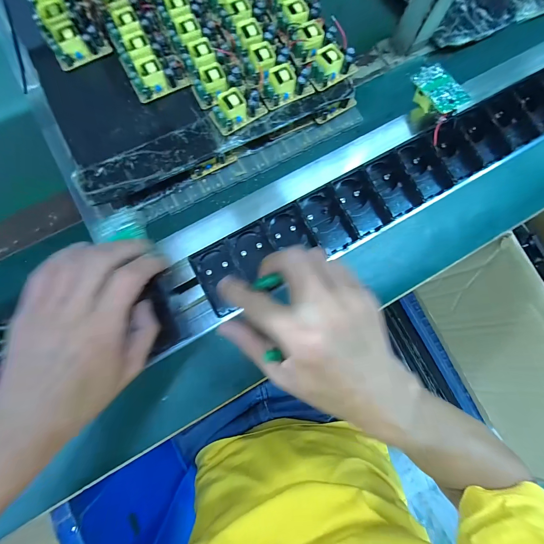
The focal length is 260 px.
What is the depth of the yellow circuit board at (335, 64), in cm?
32.1
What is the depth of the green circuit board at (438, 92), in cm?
29.6
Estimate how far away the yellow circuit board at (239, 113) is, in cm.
30.7
